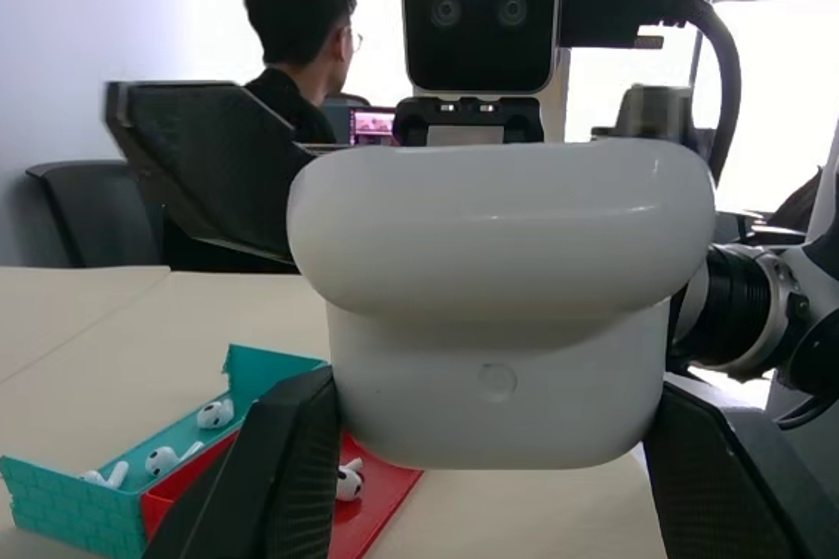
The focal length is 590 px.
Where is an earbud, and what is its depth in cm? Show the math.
Position in the image: (214, 414)
Endpoints: (198, 418), (233, 411)
Span in the image = √((233 − 198)² + (418 − 411)²) = 36 px
Actual span ≈ 2.1 cm
Depth = focal length × actual span ÷ span in the image = 590 × 2.1 ÷ 36 = 34.4 cm
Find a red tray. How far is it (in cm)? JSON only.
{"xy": [362, 518], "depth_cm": 28.0}
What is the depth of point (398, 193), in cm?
7.1
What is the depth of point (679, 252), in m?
0.070
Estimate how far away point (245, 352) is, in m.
0.384
